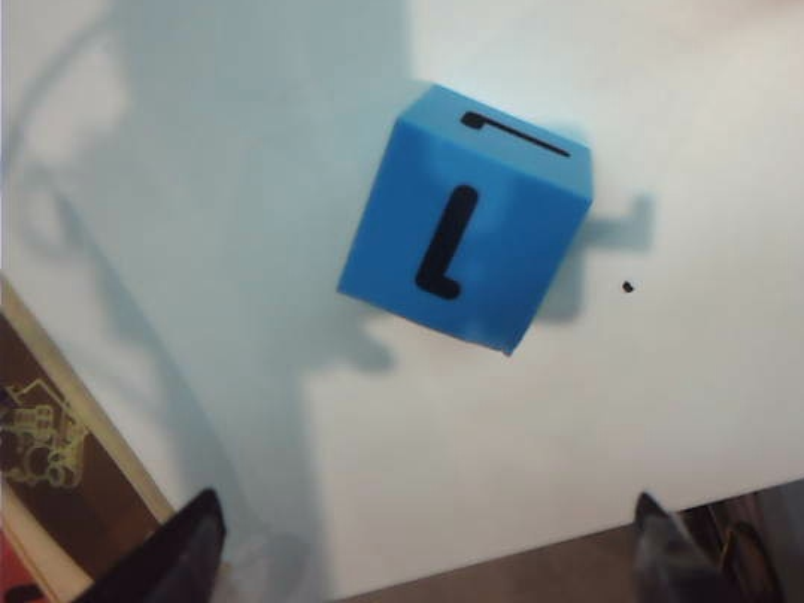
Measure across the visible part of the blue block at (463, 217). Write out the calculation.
True span ≈ 4.7 cm
Edge pixels: (375, 182), (562, 257)
Apparent span = √((562 − 375)² + (257 − 182)²) = 201 px
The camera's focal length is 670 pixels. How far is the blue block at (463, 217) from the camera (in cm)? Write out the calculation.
Depth = focal length × true span ÷ apparent span = 670 × 4.7 ÷ 201 = 15.7 cm
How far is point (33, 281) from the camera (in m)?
0.248
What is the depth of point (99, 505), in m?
0.261
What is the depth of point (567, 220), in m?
0.154
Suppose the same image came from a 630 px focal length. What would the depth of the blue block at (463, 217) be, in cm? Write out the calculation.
Depth = focal length × true span ÷ apparent span = 630 × 4.7 ÷ 201 = 14.7 cm
